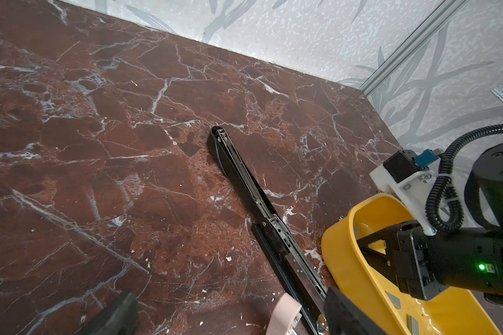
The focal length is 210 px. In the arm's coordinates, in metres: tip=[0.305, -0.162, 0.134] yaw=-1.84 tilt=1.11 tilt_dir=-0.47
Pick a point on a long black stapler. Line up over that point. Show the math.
Long black stapler: at (243, 177)
Going straight down, the gripper lands at: (176, 319)
Offset right in the image ~ 0.060 m
Offset up in the image ~ 0.146 m
Image right, in the arm's axes = (cos(yaw), sin(yaw)) = (cos(-1.84), sin(-1.84)) = (-0.266, -0.964)
Image up, in the arm's axes = (-sin(yaw), cos(yaw)) = (0.964, -0.266)
Move = offset right * image right + offset up * image up = 0.060 * (-0.266, -0.964) + 0.146 * (0.964, -0.266) = (0.125, -0.097) m
Target = tip + move = (0.305, -0.162) + (0.125, -0.097) = (0.430, -0.259) m
Length of the move = sqrt(0.125**2 + (-0.097)**2) = 0.158 m
Already lined up (within 0.02 m)? 0.158 >= 0.02, so no
